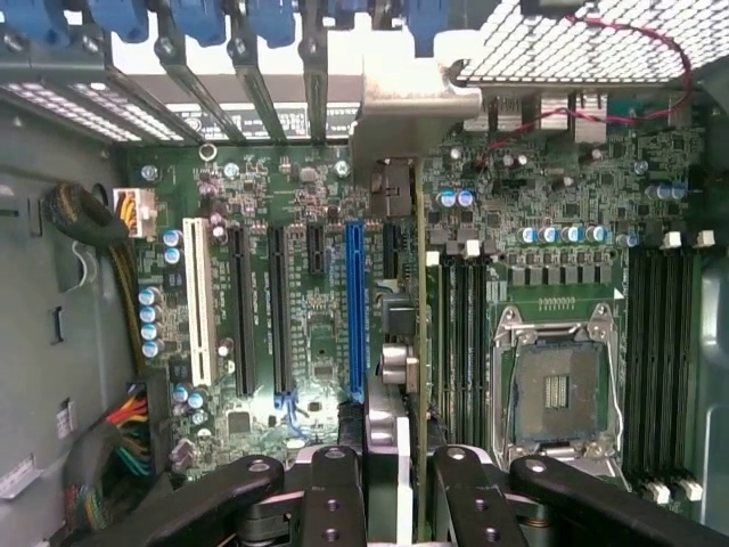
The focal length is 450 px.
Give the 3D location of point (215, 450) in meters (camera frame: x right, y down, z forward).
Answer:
(-0.081, 0.095, 0.246)

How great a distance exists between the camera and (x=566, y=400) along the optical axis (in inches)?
10.32

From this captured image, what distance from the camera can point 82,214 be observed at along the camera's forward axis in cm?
17.3

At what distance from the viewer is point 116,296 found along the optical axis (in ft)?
0.74

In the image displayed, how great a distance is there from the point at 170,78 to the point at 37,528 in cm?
16.6

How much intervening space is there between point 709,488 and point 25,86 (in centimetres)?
38.4

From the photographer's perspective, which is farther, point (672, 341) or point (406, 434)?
point (672, 341)

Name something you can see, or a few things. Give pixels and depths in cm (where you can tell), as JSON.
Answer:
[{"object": "capacitors", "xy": [463, 197], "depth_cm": 23.8}, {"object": "gpu", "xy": [399, 343]}]

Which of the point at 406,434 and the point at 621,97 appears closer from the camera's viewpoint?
the point at 406,434

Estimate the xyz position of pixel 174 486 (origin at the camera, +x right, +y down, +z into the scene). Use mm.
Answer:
(-103, 113, 242)

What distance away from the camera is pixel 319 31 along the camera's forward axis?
12.8cm

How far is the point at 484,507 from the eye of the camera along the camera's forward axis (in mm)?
83

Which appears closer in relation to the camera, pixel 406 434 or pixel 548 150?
pixel 406 434

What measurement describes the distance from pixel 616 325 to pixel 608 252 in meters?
0.04

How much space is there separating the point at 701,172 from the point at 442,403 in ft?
0.66

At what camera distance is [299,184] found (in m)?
0.24

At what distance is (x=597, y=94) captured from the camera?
8.60 inches

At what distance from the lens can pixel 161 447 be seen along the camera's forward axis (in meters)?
0.23
